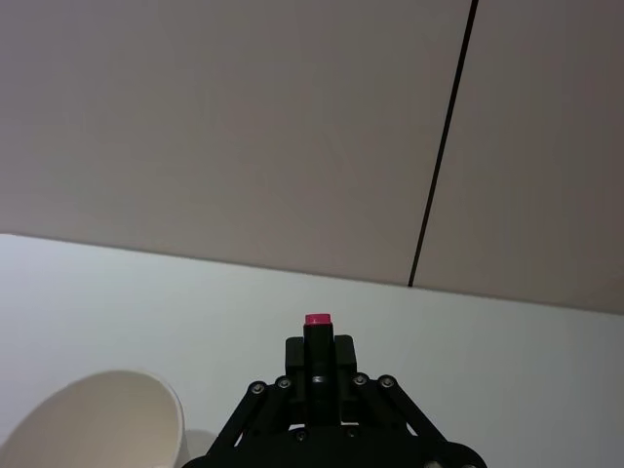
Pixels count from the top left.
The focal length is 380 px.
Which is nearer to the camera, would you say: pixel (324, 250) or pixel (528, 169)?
pixel (528, 169)
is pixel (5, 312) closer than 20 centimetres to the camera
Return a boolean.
false
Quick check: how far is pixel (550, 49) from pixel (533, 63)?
1.5 centimetres
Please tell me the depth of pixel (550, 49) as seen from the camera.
30.8 centimetres
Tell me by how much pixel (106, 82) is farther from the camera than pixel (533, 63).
9.1 centimetres
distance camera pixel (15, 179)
52.0 centimetres
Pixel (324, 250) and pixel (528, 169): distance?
24.5 centimetres
